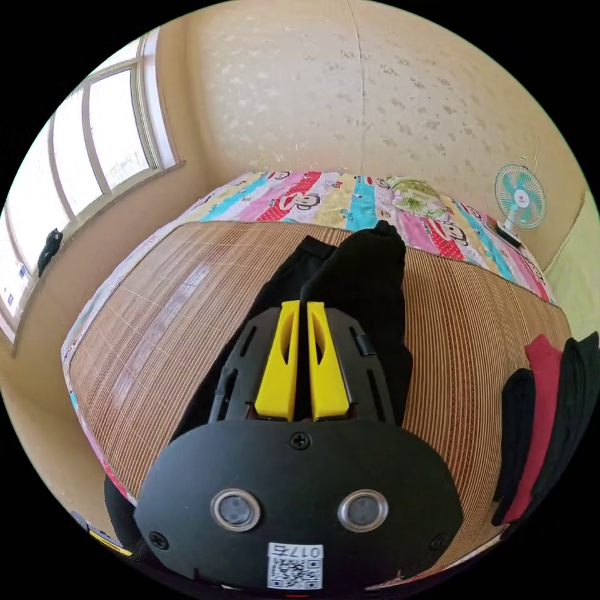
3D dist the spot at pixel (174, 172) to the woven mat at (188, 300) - 123.0 centimetres
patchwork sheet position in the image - (325, 200)
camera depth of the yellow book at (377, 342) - yellow book not visible
